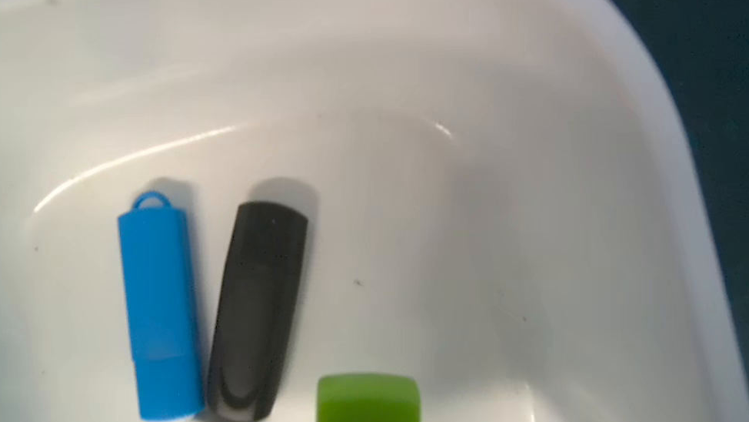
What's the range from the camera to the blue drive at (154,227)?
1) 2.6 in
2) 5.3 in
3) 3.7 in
2
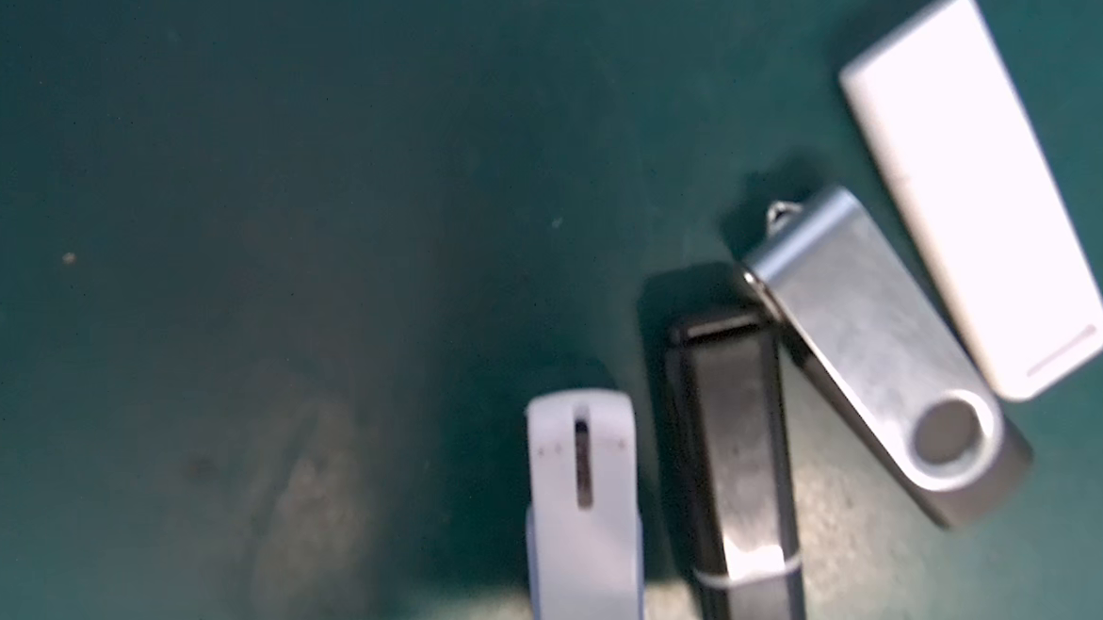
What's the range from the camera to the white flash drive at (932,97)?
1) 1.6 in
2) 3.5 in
2
